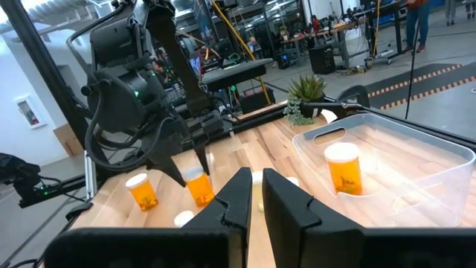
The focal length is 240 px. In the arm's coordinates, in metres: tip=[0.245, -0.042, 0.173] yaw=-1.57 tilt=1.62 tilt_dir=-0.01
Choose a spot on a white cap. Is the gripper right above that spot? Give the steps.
White cap: pixel (343, 152)
Where the gripper would land: below the image
Gap right in the image: about 0.114 m
Gap up in the image: about 0.225 m
Image right, in the arm's axes = (cos(yaw), sin(yaw)) = (cos(-1.57), sin(-1.57)) = (0.001, -1.000)
Image up, in the arm's axes = (-sin(yaw), cos(yaw)) = (1.000, 0.001)
Move = gap right * image right + gap up * image up = 0.114 * (0.001, -1.000) + 0.225 * (1.000, 0.001) = (0.225, -0.114) m
Goal = tip + move = (0.245, -0.042) + (0.225, -0.114) = (0.470, -0.156) m
Distance to move = sqrt(0.225^2 + (-0.114)^2) = 0.252 m
Lined up (within 0.02 m)? 0.252 >= 0.02, so no
